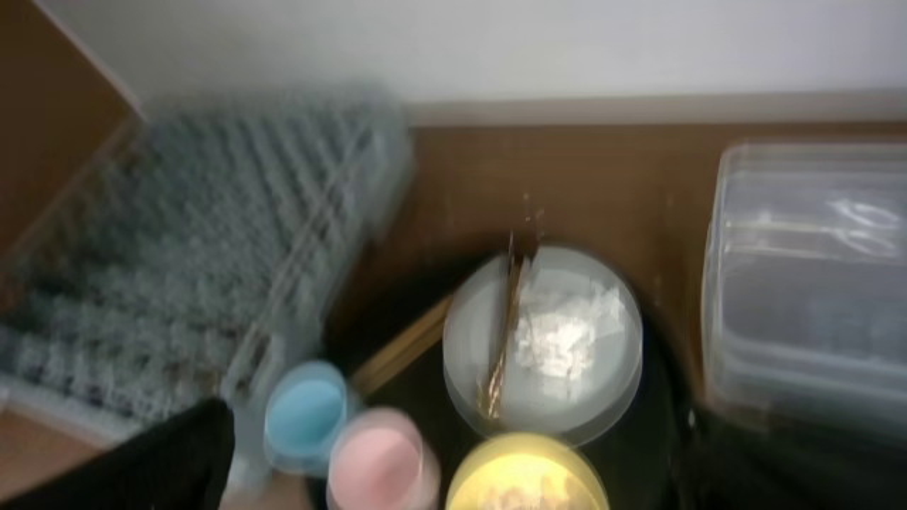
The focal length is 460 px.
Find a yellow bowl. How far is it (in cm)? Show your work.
Location: (520, 466)
Endpoints: (457, 471), (593, 471)
Span in the image = 593 - 457 = 136 px
Physical span: about 11.0 cm
Distance = focal length * physical span / span in the image = 460 * 11.0 / 136 = 37.2 cm
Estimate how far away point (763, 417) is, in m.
0.364
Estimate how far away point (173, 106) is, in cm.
80.8
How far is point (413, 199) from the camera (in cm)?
62.6
